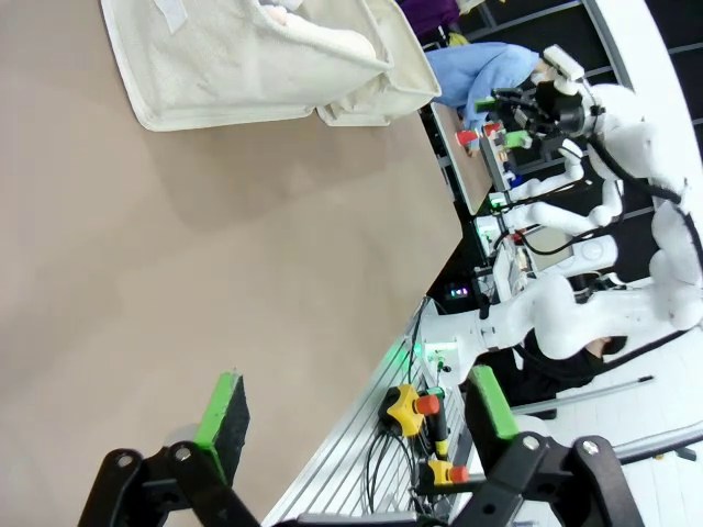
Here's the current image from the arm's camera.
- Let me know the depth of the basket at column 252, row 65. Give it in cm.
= 25.5
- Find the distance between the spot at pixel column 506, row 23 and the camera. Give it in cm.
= 368.4
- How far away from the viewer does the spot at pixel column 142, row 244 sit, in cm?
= 25.4
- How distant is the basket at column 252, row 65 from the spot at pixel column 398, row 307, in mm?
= 411
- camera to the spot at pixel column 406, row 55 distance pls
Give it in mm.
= 693
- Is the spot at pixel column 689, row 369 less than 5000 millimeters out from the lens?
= Yes.
